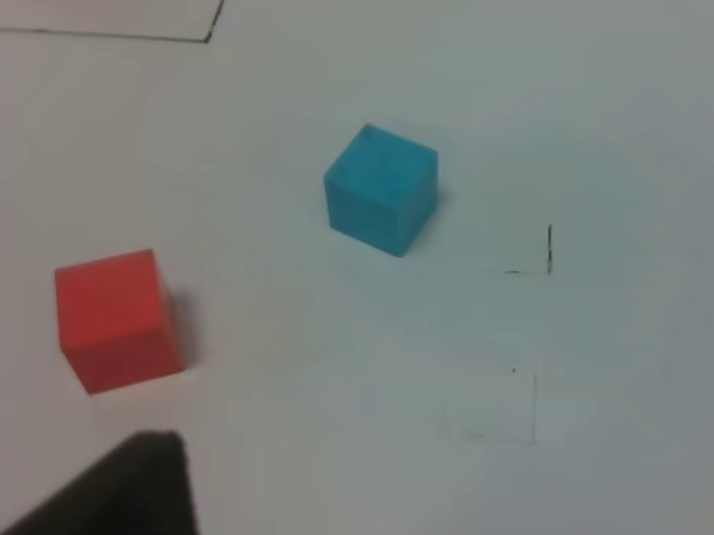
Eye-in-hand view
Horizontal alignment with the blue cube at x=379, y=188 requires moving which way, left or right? In this image, the blue cube at x=379, y=188 sits on the gripper's left.
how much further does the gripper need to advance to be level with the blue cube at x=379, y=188 Only counting the approach direction, the blue cube at x=379, y=188 is forward of the fingertip plane by 295 mm.
